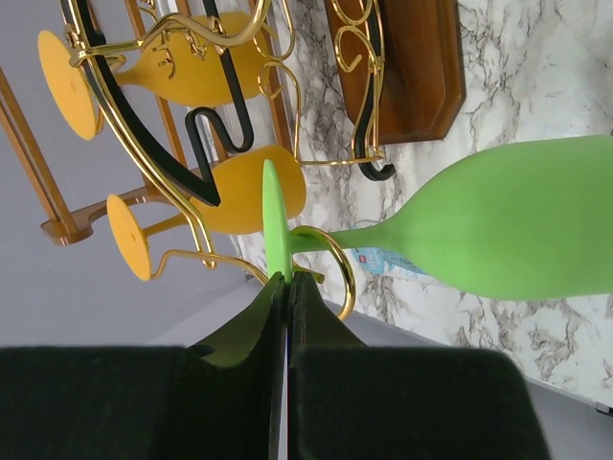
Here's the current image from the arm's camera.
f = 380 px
**Question:** Give me the depth of the spot at pixel (460,183).
**Answer:** Approximately 15.3 centimeters.

**Question:** Give me the depth of the spot at pixel (558,16).
**Answer:** Approximately 27.8 centimeters.

**Question:** Give me the depth of the spot at pixel (371,194).
**Answer:** Approximately 47.8 centimeters.

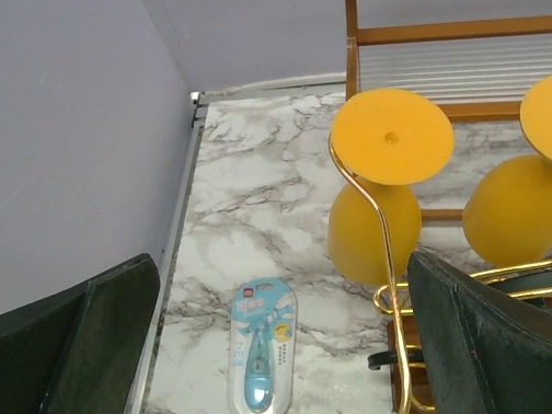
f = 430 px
**Question:** Give me the depth of the blue packet at (259,349).
**Answer:** Approximately 49.0 centimeters.

**Question:** Give me the depth of the spot at pixel (171,213).
**Answer:** Approximately 64.1 centimeters.

**Question:** Give me the depth of the spot at pixel (505,347).
**Answer:** Approximately 7.8 centimeters.

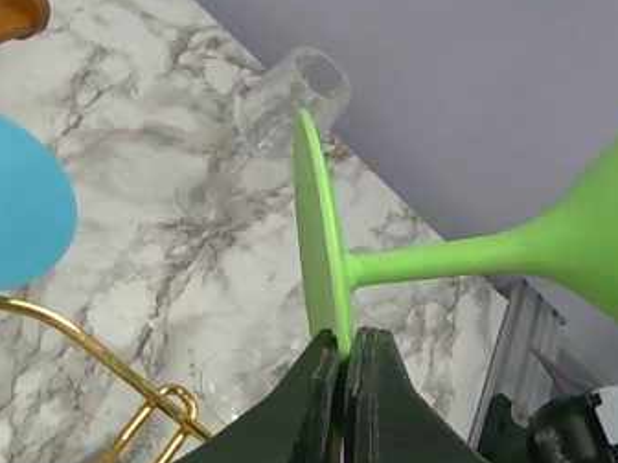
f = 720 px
**Question:** Give me the depth of the spot at pixel (341,0).
**Answer:** Approximately 81.3 centimeters.

**Question:** Give me the depth of the spot at pixel (403,226).
**Answer:** Approximately 84.2 centimeters.

**Question:** Give me the depth of the spot at pixel (140,158).
**Answer:** Approximately 66.0 centimeters.

